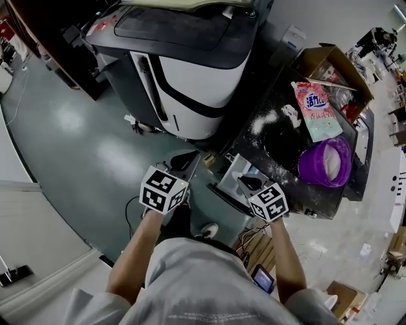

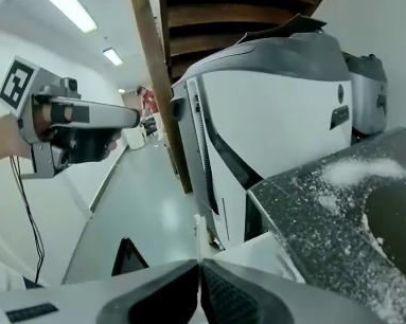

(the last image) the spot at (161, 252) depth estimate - 1074 millimeters.
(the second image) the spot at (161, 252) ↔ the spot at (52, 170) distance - 1141 millimeters.
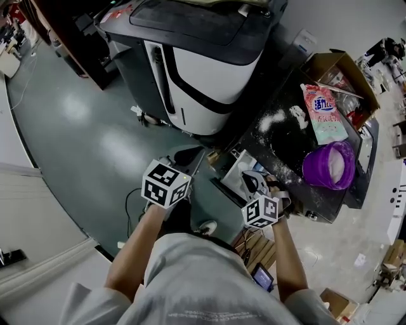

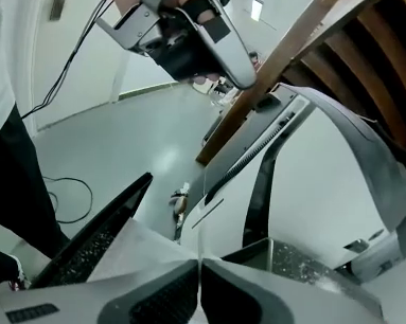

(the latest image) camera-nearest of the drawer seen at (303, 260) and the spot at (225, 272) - The spot at (225, 272).
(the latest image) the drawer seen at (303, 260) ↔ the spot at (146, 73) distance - 2673 millimeters.
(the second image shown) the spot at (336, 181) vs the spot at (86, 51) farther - The spot at (86, 51).
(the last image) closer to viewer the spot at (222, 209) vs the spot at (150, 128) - The spot at (222, 209).
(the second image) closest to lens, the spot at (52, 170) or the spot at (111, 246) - The spot at (52, 170).
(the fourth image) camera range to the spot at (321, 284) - 147 millimeters.
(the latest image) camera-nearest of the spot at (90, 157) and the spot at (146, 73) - The spot at (90, 157).
